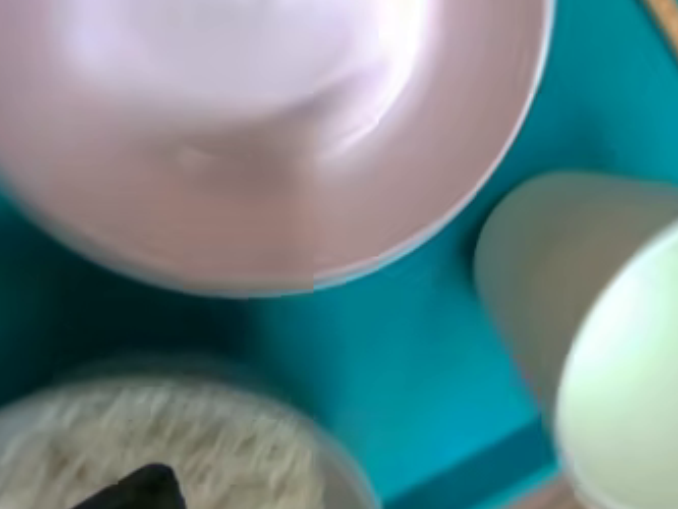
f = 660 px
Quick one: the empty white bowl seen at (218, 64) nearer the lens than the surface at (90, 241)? no
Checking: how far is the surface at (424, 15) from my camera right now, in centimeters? 17.3 centimeters
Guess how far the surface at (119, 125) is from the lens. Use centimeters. 16.0 centimeters
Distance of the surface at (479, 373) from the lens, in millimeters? 218 millimeters
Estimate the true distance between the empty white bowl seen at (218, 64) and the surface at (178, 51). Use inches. 0.4 inches
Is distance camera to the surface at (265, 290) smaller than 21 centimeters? yes
